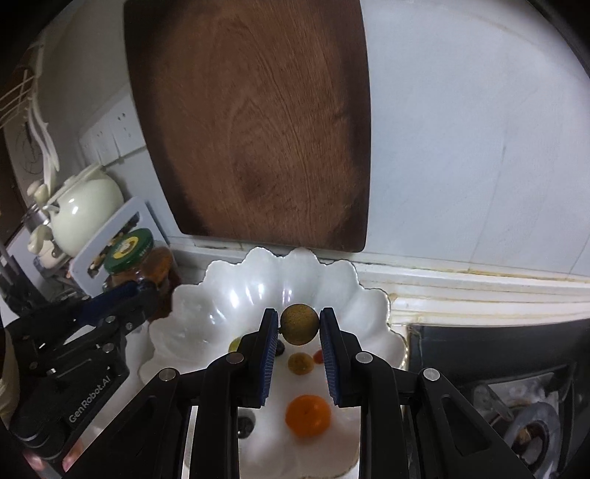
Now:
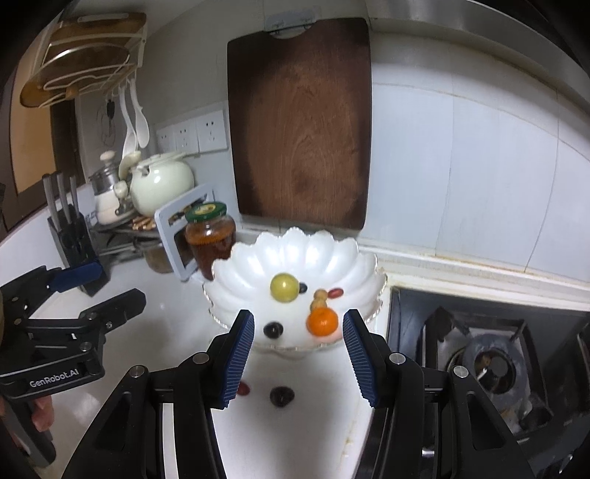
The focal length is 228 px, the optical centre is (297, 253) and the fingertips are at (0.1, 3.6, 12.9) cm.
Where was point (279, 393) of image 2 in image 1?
out of view
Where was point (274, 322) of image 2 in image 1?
[241, 418]
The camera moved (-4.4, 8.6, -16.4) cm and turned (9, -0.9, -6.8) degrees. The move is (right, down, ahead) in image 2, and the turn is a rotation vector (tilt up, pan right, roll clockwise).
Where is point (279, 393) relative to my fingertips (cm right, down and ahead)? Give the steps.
In image 1: out of view, so can't triangulate
Estimated depth ≈ 23.2 cm
Right of the camera ≈ -2.2 cm
Down from the camera ≈ 16.5 cm
From the fingertips = (right, down, depth) − fingertips = (-2.2, 16.5, 23.2) − (0.1, 3.6, 12.9) = (-2.3, 12.9, 10.3) cm
Between the fingers? no
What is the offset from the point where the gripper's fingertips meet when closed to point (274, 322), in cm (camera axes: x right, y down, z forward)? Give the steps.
In image 1: (241, 418)
Lens distortion: too large to triangulate
Estimated depth ≈ 31.5 cm
Right of the camera ≈ -3.4 cm
Down from the camera ≈ 10.0 cm
From the fingertips = (right, down, depth) − fingertips = (-3.4, 10.0, 31.5) − (0.1, 3.6, 12.9) = (-3.5, 6.4, 18.6) cm
Between the fingers? no
